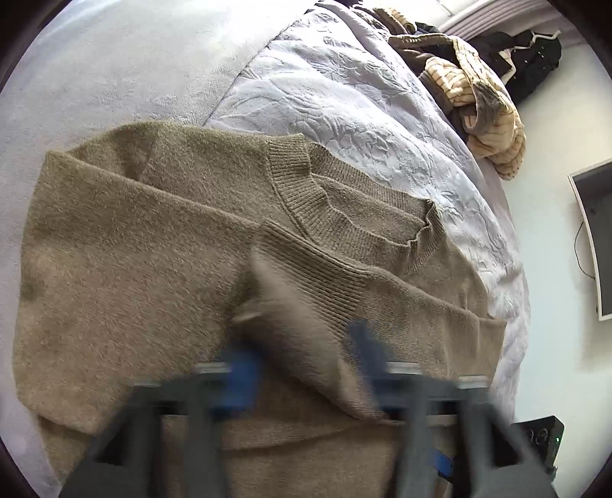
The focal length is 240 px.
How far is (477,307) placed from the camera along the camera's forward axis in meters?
0.250

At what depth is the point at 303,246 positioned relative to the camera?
0.139 metres

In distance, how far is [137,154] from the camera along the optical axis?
0.107 m

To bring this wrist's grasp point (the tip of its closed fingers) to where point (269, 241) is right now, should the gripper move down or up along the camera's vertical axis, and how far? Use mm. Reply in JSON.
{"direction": "up", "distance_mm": 47}

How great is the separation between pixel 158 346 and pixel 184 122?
0.149 meters

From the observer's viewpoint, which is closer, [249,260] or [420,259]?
[249,260]

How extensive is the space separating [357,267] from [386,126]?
175 millimetres

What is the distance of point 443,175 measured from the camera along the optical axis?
0.256 meters

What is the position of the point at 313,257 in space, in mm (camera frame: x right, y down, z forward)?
(4, -3, 140)

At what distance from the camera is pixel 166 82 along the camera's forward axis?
0.420 ft

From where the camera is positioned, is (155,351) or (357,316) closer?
(155,351)

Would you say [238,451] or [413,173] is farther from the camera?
[413,173]

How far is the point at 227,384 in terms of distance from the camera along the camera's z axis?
72 mm

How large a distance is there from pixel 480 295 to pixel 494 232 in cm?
14.2

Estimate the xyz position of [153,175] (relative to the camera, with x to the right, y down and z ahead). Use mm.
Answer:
(-89, -51, 111)

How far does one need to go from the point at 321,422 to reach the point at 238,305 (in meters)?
0.096

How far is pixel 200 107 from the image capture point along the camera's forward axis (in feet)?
0.464

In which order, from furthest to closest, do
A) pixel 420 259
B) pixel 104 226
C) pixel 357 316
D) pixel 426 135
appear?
pixel 426 135, pixel 420 259, pixel 357 316, pixel 104 226

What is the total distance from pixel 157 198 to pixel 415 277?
212mm

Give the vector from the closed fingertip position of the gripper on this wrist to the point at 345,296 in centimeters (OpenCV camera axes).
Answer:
(2.5, -1.3, 1.7)

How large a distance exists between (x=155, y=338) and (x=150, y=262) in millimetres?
39

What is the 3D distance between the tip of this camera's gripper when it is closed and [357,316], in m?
0.039

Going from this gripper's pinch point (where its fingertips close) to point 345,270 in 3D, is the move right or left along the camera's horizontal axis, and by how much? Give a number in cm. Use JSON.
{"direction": "right", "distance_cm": 2.5}

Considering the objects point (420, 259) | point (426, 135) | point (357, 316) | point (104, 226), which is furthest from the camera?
point (426, 135)

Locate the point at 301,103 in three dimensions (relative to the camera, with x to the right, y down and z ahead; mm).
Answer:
(-4, -142, 178)

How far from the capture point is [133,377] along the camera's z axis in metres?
0.085

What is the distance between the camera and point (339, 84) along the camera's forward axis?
22.3 cm
